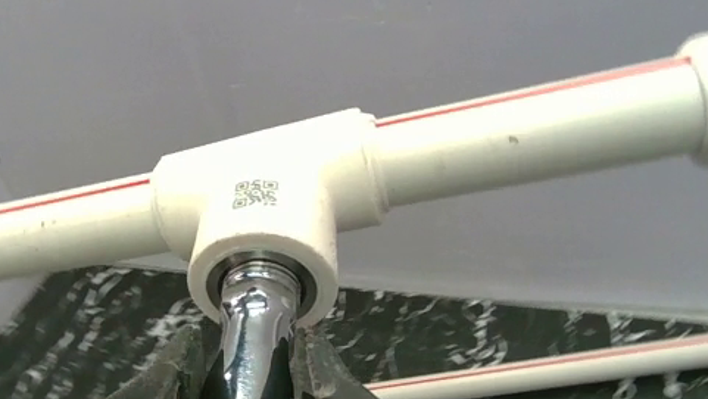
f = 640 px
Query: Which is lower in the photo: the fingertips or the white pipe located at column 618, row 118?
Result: The fingertips are lower in the photo.
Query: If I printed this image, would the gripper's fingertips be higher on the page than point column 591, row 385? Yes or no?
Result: Yes.
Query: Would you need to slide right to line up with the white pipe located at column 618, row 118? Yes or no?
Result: yes
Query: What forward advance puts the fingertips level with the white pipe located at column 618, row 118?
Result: I'd say 0.042 m.
